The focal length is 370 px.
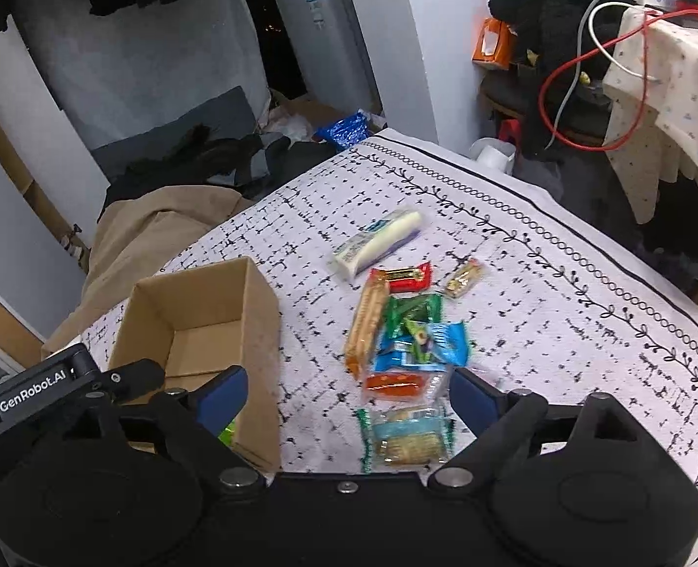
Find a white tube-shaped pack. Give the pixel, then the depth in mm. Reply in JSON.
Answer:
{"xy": [378, 244], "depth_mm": 423}

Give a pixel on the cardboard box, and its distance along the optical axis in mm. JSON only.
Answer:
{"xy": [205, 323], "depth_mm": 432}

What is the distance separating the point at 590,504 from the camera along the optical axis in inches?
1.63

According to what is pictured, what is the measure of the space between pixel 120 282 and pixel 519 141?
0.939 metres

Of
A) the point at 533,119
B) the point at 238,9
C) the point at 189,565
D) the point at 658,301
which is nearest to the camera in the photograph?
the point at 189,565

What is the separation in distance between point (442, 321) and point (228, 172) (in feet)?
4.492

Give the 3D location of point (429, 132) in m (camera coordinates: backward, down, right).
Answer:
(-0.956, -0.427, 0.226)

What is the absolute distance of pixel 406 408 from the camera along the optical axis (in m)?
0.293

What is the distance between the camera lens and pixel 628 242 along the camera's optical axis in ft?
2.311

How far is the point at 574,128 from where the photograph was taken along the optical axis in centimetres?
63.3

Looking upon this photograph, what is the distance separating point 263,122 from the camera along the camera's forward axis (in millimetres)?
1892

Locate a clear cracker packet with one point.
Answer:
(405, 438)

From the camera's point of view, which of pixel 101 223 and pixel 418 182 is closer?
pixel 418 182

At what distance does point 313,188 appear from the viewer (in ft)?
1.853

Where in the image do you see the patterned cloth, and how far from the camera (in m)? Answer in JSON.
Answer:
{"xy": [557, 312], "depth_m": 0.326}

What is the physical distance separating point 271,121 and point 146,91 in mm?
740

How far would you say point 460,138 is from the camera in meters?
0.971

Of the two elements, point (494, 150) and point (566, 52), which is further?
point (494, 150)

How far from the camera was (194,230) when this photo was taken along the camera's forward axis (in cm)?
79.0

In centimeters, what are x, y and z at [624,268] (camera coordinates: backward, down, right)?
(-32.5, -1.6, 30.8)

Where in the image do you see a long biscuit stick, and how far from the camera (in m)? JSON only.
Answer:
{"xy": [363, 324], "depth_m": 0.338}

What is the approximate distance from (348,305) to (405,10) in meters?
0.745
